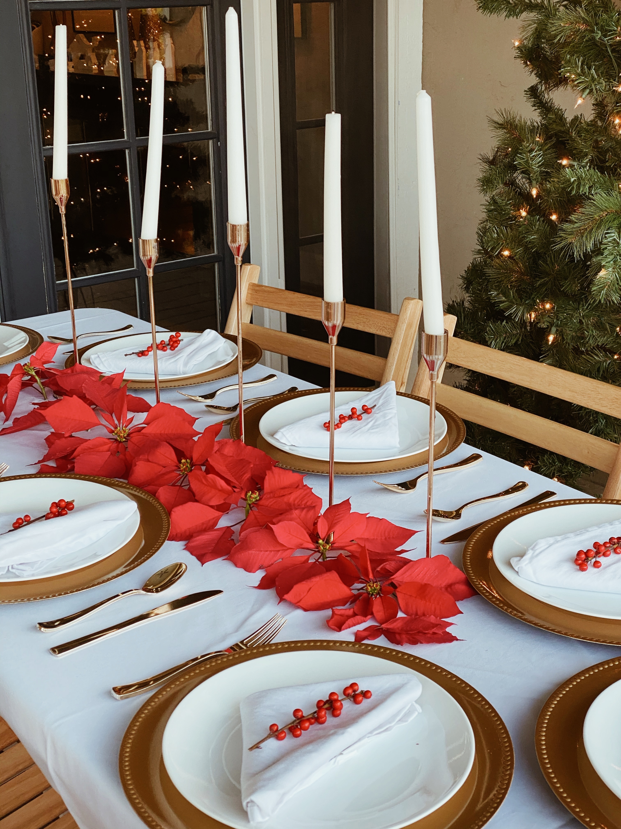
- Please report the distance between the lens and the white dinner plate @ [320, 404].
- The camera is 193.9 cm from the white dinner plate @ [320, 404].
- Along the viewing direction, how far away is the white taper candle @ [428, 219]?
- Estimated at 128.6 cm.
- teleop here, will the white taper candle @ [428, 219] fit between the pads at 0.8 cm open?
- No.
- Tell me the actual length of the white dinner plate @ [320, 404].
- Probably 26.5 cm.
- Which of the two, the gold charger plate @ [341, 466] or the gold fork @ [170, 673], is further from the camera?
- The gold charger plate, by depth.
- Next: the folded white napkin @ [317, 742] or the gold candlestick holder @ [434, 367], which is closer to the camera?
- That would be the folded white napkin.
